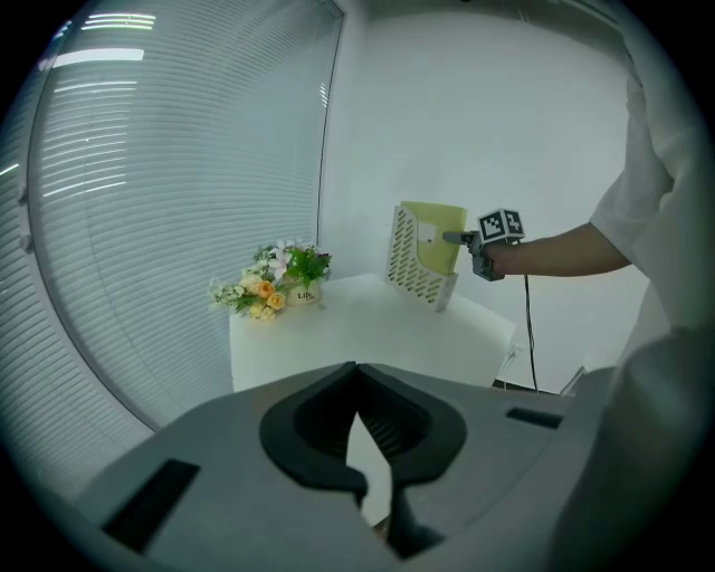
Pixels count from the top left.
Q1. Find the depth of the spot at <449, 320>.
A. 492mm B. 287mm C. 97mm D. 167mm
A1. A. 492mm

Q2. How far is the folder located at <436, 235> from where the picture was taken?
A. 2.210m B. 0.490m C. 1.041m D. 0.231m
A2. B. 0.490m

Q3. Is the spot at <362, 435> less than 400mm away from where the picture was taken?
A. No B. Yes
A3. B. Yes

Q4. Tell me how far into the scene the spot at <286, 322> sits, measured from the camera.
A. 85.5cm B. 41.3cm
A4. B. 41.3cm

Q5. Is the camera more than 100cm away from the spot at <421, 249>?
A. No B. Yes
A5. A. No

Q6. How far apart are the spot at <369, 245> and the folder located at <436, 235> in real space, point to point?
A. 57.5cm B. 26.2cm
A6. A. 57.5cm

